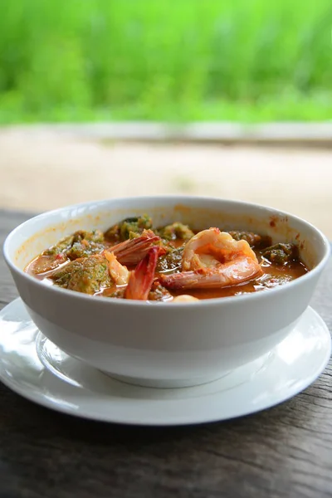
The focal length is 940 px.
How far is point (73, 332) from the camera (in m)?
0.389
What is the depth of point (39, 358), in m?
0.429
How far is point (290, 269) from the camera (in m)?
0.480
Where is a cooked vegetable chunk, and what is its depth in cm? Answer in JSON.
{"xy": [84, 275], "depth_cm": 44.2}
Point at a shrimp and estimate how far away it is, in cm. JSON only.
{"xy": [214, 262], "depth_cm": 46.4}
